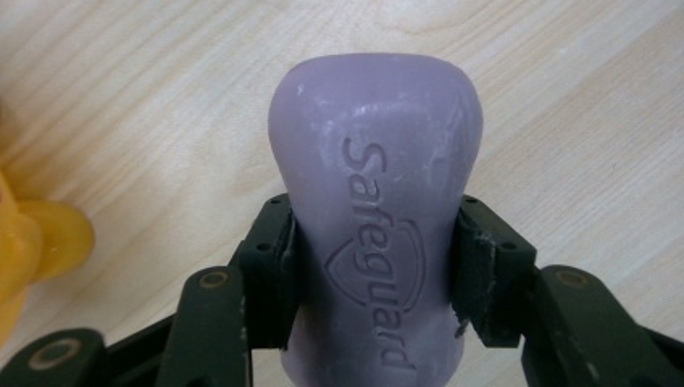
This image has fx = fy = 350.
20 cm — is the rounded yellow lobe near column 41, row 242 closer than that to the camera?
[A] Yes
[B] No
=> A
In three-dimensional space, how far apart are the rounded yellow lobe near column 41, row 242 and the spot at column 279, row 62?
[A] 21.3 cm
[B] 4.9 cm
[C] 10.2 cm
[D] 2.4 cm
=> C
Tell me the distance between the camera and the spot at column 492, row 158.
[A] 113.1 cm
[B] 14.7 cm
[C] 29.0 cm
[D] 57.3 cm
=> B
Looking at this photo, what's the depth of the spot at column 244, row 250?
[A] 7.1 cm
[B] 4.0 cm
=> A
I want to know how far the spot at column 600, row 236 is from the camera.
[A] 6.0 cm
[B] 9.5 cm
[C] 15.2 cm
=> C
